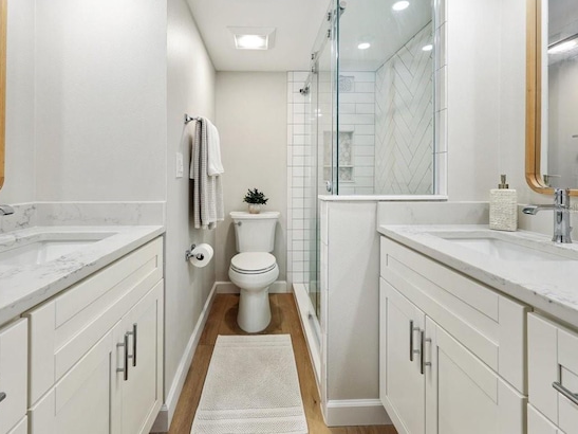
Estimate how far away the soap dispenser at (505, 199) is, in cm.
137.7
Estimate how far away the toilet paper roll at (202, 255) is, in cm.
203.3
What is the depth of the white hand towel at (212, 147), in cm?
213.1
